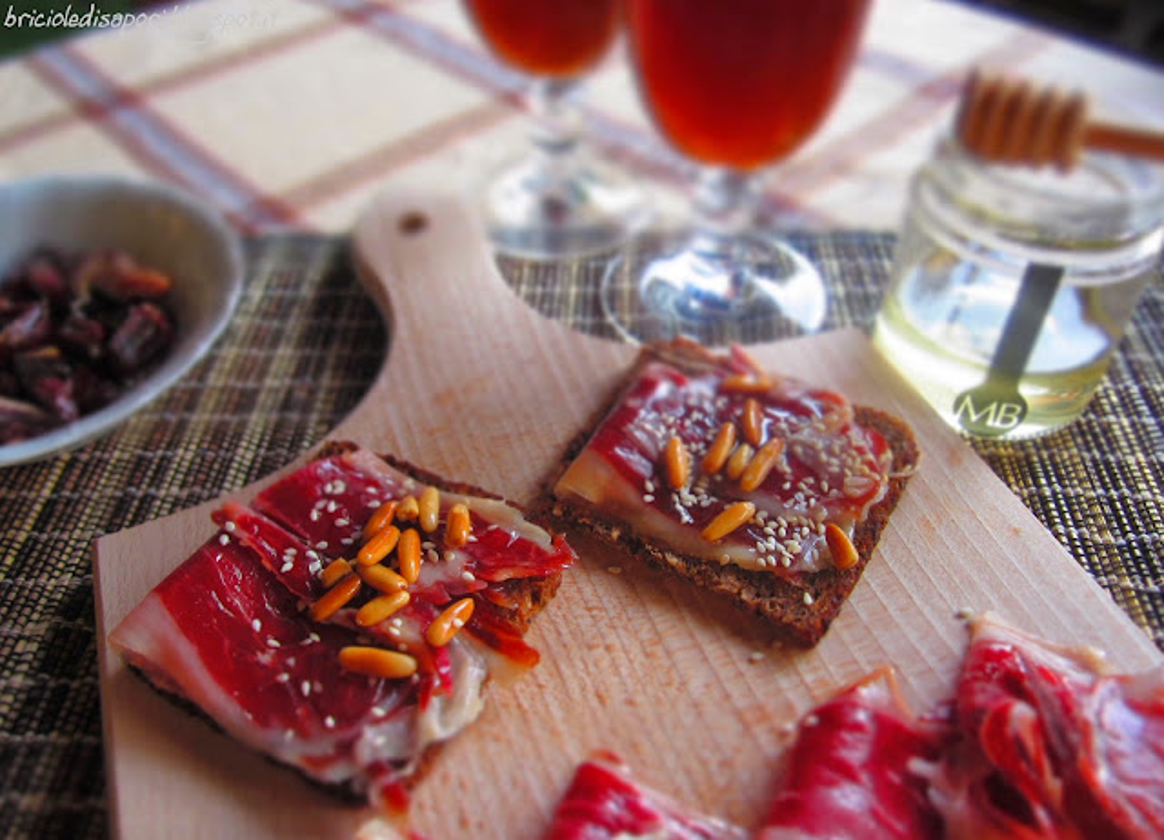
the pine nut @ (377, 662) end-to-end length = 15 mm.
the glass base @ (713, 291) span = 61 mm.
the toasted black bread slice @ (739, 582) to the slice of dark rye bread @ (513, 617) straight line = 48 mm.
